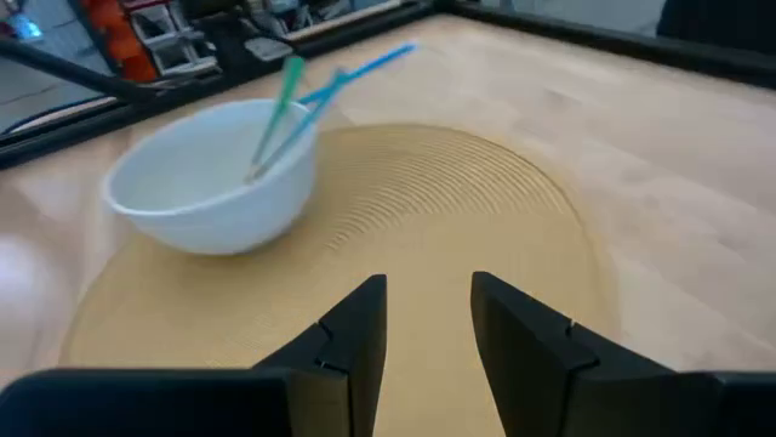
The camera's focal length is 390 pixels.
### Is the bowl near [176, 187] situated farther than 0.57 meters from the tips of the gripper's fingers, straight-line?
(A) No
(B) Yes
(A) No

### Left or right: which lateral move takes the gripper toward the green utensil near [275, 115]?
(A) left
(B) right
(A) left

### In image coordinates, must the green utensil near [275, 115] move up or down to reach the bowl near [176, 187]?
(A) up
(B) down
(B) down

